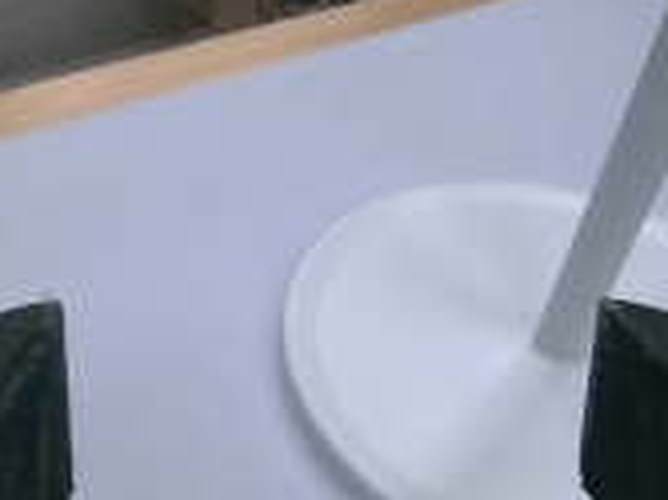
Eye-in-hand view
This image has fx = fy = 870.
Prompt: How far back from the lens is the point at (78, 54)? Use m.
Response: 1.779m

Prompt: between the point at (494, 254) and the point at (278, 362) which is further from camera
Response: The point at (494, 254)

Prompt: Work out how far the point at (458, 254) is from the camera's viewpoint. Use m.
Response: 0.381m

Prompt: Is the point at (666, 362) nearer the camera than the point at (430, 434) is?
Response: Yes

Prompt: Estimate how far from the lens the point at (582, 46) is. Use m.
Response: 0.581m

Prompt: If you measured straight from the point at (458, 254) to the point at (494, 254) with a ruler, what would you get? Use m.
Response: 0.016m

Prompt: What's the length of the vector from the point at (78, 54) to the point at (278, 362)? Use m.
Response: 1.603m

